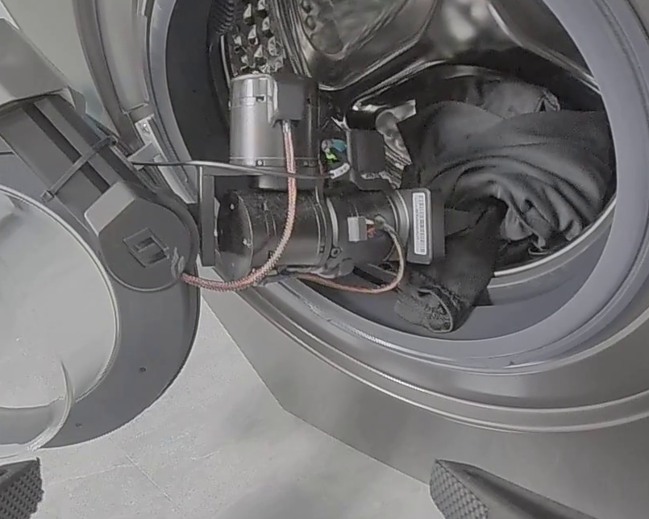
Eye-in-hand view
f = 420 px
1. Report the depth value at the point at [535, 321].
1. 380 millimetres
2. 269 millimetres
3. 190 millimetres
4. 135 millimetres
2
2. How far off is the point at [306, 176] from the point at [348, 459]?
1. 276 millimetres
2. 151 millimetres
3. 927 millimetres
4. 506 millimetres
4
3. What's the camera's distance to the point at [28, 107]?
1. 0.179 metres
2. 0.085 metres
1
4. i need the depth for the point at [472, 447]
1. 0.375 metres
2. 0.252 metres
1
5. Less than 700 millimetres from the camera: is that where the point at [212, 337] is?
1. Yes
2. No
2
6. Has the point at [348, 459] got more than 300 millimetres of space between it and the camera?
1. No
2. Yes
2
